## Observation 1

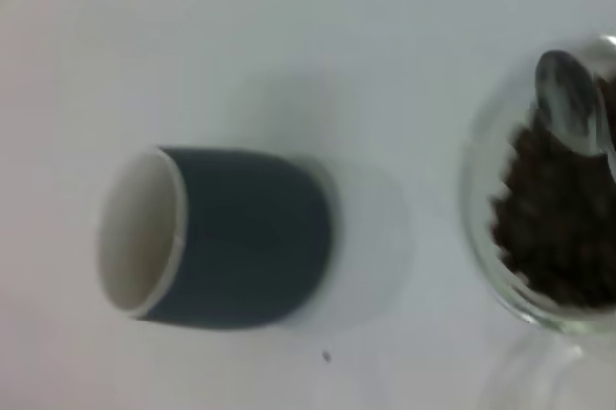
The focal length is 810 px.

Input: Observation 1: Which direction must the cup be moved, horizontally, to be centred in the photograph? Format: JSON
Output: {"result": "right"}
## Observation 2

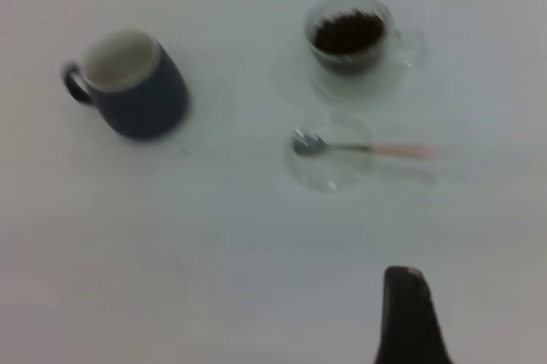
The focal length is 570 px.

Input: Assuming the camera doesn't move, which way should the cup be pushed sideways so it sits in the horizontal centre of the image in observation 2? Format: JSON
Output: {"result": "right"}
